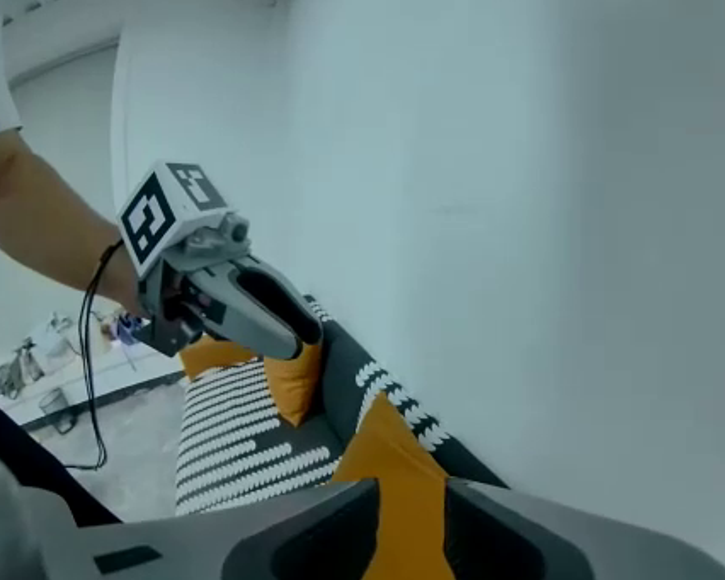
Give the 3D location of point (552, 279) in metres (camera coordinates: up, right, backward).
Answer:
(0.020, 0.203, -0.236)

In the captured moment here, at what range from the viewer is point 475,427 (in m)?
0.359

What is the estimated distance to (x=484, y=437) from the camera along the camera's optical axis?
0.341 m

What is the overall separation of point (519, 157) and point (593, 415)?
12.06 inches

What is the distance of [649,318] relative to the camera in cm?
14.2

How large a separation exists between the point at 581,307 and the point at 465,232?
191 mm

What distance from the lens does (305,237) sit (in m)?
1.205

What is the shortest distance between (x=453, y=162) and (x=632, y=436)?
415mm

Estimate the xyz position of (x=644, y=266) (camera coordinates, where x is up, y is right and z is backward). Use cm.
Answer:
(3.7, 23.8, -14.7)

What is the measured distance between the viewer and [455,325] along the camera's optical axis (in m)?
0.392

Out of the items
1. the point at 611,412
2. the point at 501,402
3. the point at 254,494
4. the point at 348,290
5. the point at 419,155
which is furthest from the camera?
the point at 348,290

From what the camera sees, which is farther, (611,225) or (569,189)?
(569,189)

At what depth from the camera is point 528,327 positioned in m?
0.266

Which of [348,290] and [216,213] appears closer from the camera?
[216,213]

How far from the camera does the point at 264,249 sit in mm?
1802

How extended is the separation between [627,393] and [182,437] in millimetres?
1190

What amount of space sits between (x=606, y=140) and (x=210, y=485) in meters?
1.045

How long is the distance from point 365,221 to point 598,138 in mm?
520

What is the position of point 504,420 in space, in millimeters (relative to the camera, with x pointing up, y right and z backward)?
(-186, 204, -302)

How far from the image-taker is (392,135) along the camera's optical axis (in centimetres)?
49.6

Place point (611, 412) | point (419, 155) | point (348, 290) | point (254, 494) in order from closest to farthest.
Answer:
point (611, 412) < point (419, 155) < point (254, 494) < point (348, 290)

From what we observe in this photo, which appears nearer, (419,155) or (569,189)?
(569,189)

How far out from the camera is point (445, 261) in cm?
39.9
